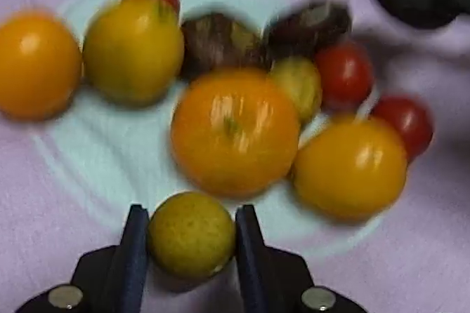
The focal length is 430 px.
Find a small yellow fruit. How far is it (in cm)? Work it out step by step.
Pixel: (191, 232)
Edges: (161, 205), (223, 267)
Span in pixels = sqrt((223 - 161)^2 + (267 - 205)^2) = 88 px
Real span: about 2.4 cm
Depth = focal length * real span / span in pixels = 430 * 2.4 / 88 = 11.7 cm
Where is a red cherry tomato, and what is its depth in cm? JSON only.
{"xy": [406, 115], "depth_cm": 15.9}
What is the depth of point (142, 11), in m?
0.148
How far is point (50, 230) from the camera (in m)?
0.131
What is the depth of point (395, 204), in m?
0.159
